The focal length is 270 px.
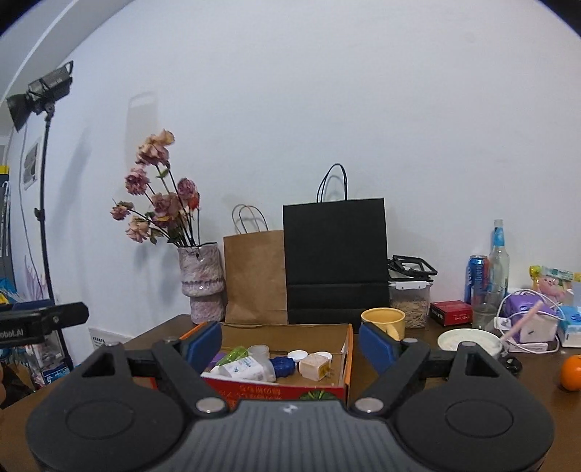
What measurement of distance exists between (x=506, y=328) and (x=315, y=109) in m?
0.74

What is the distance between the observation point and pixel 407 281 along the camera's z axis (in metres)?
0.59

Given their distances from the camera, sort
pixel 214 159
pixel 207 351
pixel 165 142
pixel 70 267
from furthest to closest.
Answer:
pixel 70 267, pixel 214 159, pixel 165 142, pixel 207 351

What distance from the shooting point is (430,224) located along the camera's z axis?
66.1cm

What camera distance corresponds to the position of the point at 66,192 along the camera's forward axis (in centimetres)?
105.6

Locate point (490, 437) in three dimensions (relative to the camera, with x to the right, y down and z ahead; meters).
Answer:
(0.042, 0.037, 0.036)

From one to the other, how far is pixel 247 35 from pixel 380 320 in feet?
3.30

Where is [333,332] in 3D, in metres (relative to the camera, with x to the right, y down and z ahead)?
(0.082, 0.142, 0.527)

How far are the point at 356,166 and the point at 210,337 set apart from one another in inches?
26.70

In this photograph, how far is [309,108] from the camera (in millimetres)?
697

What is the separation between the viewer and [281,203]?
0.76 metres

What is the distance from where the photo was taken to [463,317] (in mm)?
571

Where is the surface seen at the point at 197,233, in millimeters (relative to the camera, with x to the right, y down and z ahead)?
(-304, -92, 831)

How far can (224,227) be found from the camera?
2.687ft

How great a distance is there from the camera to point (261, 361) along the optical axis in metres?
0.44

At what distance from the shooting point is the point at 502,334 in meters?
0.41

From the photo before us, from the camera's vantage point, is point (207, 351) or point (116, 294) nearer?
point (207, 351)

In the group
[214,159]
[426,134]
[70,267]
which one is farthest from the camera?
[70,267]

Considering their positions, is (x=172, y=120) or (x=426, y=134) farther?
(x=172, y=120)

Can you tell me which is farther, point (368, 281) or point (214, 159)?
point (214, 159)

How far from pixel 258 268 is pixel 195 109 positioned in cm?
60.4

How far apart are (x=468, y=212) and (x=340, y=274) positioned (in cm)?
40.8

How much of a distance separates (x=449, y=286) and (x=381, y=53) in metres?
0.73
